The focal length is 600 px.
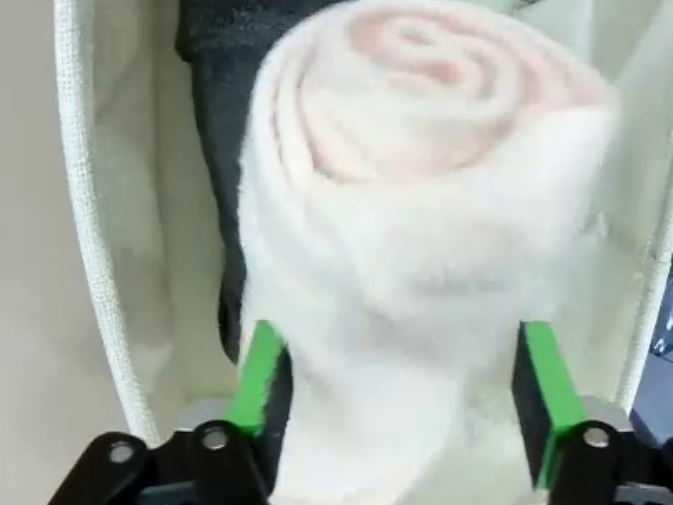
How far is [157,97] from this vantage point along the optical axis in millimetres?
255

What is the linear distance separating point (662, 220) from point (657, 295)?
0.04 m

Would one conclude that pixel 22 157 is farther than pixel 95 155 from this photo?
Yes

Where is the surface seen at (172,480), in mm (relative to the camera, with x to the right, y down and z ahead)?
(-29, 40, 98)

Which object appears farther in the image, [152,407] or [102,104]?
[152,407]

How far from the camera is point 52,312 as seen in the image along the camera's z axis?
29.4 cm

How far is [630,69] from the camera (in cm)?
23.4

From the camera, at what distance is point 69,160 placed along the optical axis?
0.15 metres

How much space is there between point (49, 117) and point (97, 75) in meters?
0.11

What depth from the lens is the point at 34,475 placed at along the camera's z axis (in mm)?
339

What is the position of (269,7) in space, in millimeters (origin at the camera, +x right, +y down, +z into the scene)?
(-23, -77, 180)

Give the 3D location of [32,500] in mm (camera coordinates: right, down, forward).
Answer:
(-207, 167, 347)

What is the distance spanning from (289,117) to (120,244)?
0.09 m

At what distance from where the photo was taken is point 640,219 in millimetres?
250

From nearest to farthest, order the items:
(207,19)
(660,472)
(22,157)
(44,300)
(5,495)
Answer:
(660,472) → (207,19) → (22,157) → (44,300) → (5,495)

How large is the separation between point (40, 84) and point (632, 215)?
0.28m

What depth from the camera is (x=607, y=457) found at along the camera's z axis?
3.66 inches

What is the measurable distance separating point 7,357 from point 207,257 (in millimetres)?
130

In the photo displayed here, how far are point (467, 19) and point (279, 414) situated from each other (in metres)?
0.10

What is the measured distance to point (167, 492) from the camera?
0.317 feet

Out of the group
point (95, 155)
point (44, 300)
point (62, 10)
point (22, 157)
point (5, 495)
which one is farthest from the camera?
point (5, 495)

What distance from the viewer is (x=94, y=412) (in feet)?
1.08

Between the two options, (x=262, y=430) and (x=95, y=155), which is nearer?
(x=262, y=430)
